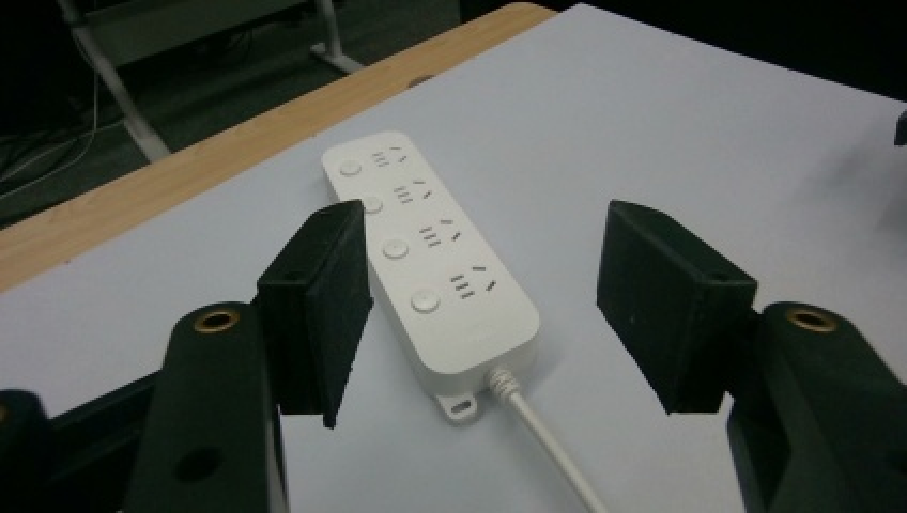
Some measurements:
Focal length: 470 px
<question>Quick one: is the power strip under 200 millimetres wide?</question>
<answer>yep</answer>
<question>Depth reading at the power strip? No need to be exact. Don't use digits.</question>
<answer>two hundred seventy-one millimetres</answer>
